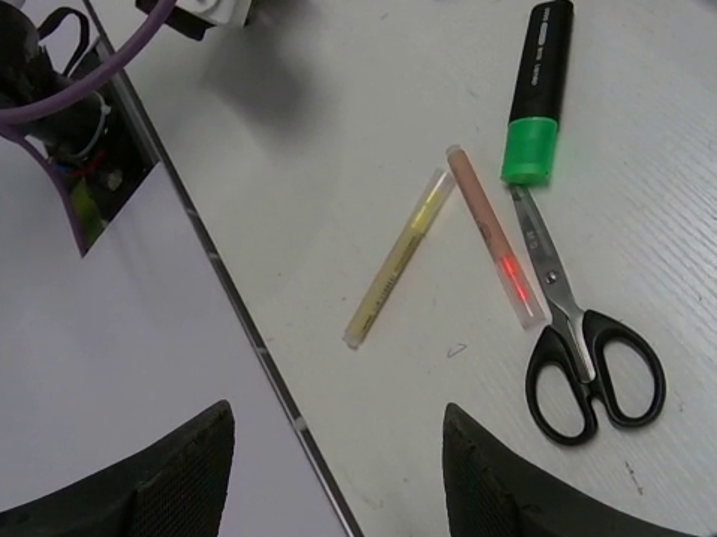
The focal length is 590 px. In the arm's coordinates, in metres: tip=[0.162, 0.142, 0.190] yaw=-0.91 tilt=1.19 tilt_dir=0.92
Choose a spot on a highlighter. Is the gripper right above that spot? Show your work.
Highlighter: at (538, 93)
Going straight down, the gripper lands at: (533, 454)
Offset right in the image ≈ 0.020 m
Offset up in the image ≈ 0.191 m
Image right, in the arm's axes = (cos(yaw), sin(yaw)) = (cos(-0.91), sin(-0.91)) = (0.614, -0.790)
Image up, in the arm's axes = (-sin(yaw), cos(yaw)) = (0.790, 0.614)
Move = offset right * image right + offset up * image up = 0.020 * (0.614, -0.790) + 0.191 * (0.790, 0.614) = (0.163, 0.101) m
Goal = tip + move = (0.162, 0.142) + (0.163, 0.101) = (0.325, 0.243) m
Length of the move = sqrt(0.163^2 + 0.101^2) = 0.192 m
Lined up (within 0.02 m)? 0.192 >= 0.02, so no
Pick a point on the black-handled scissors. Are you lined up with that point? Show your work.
Black-handled scissors: at (559, 347)
Going straight down, the gripper lands at: (533, 454)
Offset right in the image ≈ 0.018 m
Offset up in the image ≈ 0.052 m
Image right, in the arm's axes = (cos(yaw), sin(yaw)) = (cos(-0.91), sin(-0.91)) = (0.614, -0.790)
Image up, in the arm's axes = (-sin(yaw), cos(yaw)) = (0.790, 0.614)
Move = offset right * image right + offset up * image up = 0.018 * (0.614, -0.790) + 0.052 * (0.790, 0.614) = (0.052, 0.018) m
Goal = tip + move = (0.162, 0.142) + (0.052, 0.018) = (0.214, 0.160) m
Length of the move = sqrt(0.052^2 + 0.018^2) = 0.055 m
Lined up (within 0.02 m)? 0.055 >= 0.02, so no
